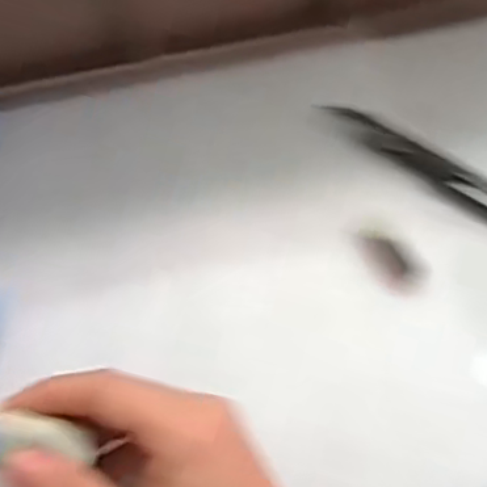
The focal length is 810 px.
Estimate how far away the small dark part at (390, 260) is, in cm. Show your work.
Edge pixels: (363, 229), (413, 289)
Physical size: about 3.6 cm
Size in pixels = sqrt((413 - 363)^2 + (289 - 229)^2) = 78 px
Depth = focal length * physical size / size in pixels = 810 * 3.6 / 78 = 37.4 cm
